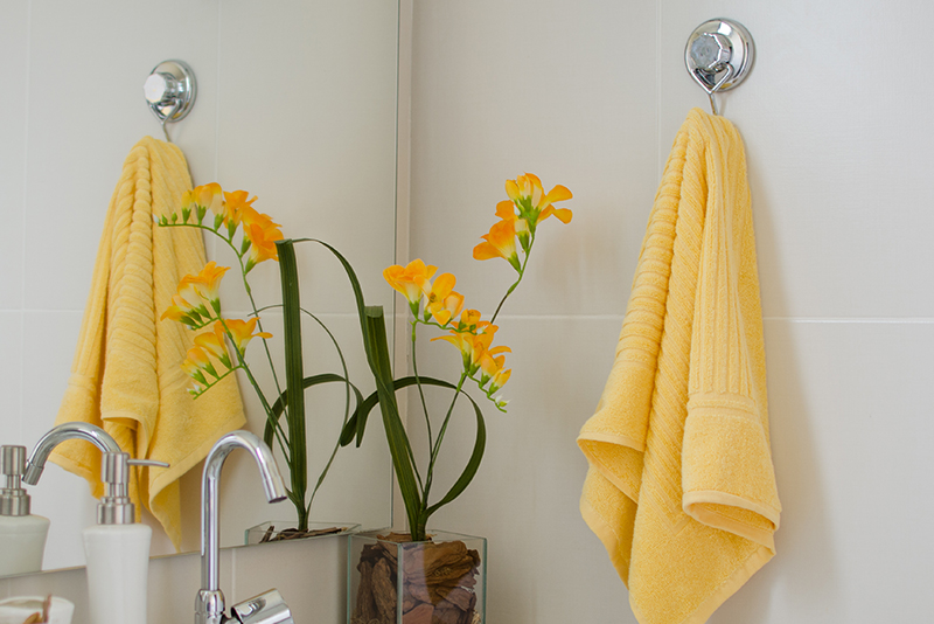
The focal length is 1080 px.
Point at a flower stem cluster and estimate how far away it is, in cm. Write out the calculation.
Pixel: (444, 316)
Opposite edges: (397, 264), (506, 402)
Apparent span = sqrt((506 - 397)**2 + (402 - 264)**2) = 176 px
Physical span ~ 14.5 cm
Distance from the camera = focal length * physical span / apparent span = 1080 * 14.5 / 176 = 89.0 cm
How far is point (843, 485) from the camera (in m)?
0.810
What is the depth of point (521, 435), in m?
1.018
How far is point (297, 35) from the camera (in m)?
1.045
